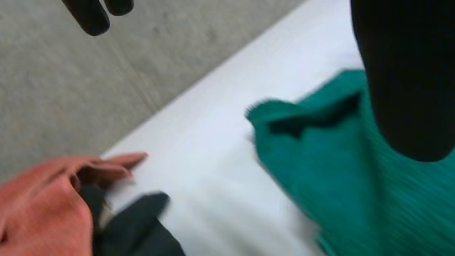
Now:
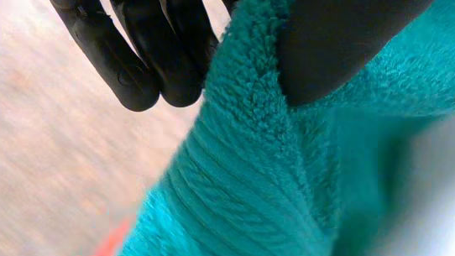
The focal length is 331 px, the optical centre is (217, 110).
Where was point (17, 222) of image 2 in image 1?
out of view
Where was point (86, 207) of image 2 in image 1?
out of view
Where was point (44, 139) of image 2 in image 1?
out of view
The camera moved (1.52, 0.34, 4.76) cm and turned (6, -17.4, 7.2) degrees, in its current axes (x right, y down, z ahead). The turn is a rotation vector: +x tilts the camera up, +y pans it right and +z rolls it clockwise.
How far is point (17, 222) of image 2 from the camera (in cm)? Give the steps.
Same point in image 1: out of view, so can't triangulate
Depth ≈ 59.0 cm
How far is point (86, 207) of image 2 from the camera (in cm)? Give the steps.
Same point in image 1: out of view, so can't triangulate
Depth ≈ 61.7 cm
